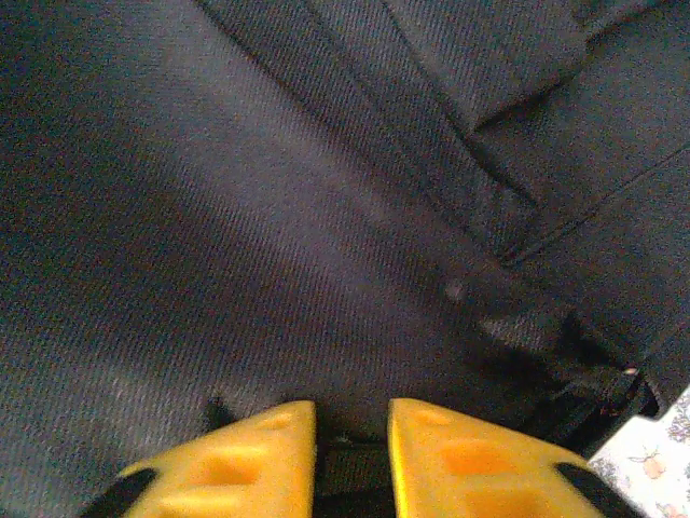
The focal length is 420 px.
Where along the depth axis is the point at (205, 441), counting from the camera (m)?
I'd estimate 0.072 meters.
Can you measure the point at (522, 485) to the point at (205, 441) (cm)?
Roughly 5.1 centimeters.
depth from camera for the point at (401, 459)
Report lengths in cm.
It's 6.7 centimeters away.
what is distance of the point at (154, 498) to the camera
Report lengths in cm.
The depth is 5.6 centimeters.
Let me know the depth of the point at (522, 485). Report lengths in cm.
About 5.8 centimeters.
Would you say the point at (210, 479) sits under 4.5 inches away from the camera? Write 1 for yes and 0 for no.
1
